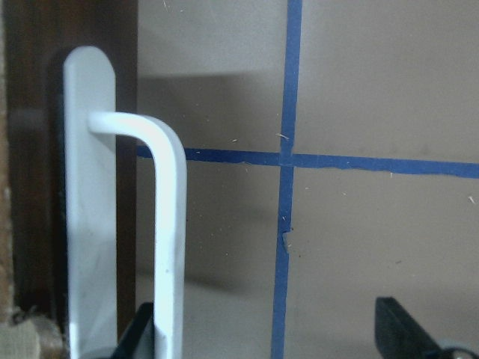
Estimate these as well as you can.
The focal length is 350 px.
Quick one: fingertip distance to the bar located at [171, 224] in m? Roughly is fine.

0.07m

